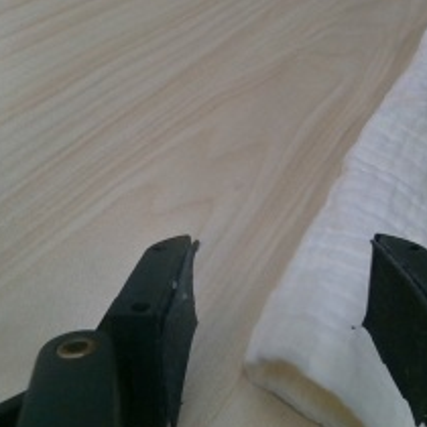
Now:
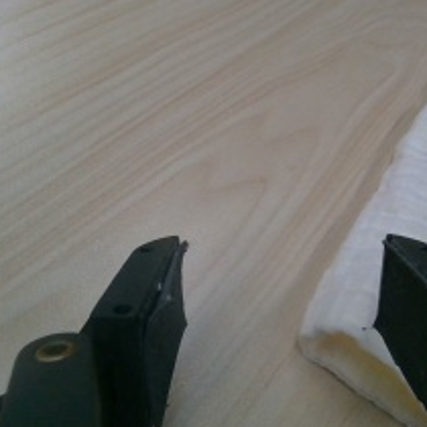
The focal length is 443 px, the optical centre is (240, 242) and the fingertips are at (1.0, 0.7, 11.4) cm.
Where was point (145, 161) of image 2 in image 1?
[87, 186]
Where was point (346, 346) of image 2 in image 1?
[291, 372]
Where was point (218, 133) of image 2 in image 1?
[162, 153]
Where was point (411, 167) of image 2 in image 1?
[357, 181]
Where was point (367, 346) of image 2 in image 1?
[312, 371]
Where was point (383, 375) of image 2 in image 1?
[330, 398]
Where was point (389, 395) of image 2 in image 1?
[337, 417]
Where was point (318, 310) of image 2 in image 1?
[261, 335]
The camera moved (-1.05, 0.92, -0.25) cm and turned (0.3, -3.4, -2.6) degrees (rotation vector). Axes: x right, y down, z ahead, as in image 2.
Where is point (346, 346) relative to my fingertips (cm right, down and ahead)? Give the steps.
In image 1: (291, 372)
Lens distortion: small
Corrected for the turn = (291, 372) rotated by (-0.3, 3.4, 2.6) degrees = (312, 378)
Shift in x = 312 − 346 = -34 px
Pixels from centre = 312 − 240 = 72 px
Depth = (focal length × move right − pixels from centre × move ahead) ÷ shift = (443 × (-1.05) − 72 × (-0.25)) ÷ (-34) = (-465.15 − (-18)) ÷ (-34) = -447.15 ÷ (-34) = 13.2 cm
Right of the camera = (x − centre x) × depth ÷ focal length = (346 − 240) × 13.2 ÷ 443 = 3.2 cm
Down from the camera = (y − centre y) × depth ÷ focal length = (346 − 242) × 13.2 ÷ 443 = 3.1 cm
Offset = (right, down, depth) − fingertips = (3.2, 3.1, 13.2) − (1.0, 0.7, 11.4) = (2.2, 2.4, 1.8) cm
If I closed now, would that point be between the fingertips? no
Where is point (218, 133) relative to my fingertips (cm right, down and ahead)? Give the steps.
In image 1: (162, 153)
Lens distortion: small
Corrected for the turn = (162, 153) rotated by (-0.3, 3.4, 2.6) degrees = (193, 153)
Shift in x = 193 − 218 = -25 px
Pixels from centre = 193 − 240 = -47 px
Depth = (focal length × move right − pixels from centre × move ahead) ÷ shift = (443 × (-1.05) − (-47) × (-0.25)) ÷ (-25) = (-465.15 − 11.75) ÷ (-25) = -476.9 ÷ (-25) = 19.1 cm
Right of the camera = (x − centre x) × depth ÷ focal length = (218 − 240) × 19.1 ÷ 443 = -0.9 cm
Down from the camera = (y − centre y) × depth ÷ focal length = (133 − 242) × 19.1 ÷ 443 = -4.7 cm
Offset = (right, down, depth) − fingertips = (-0.9, -4.7, 19.1) − (1.0, 0.7, 11.4) = (-1.9, -5.4, 7.7) cm
If I closed now, would that point be between the fingertips? no
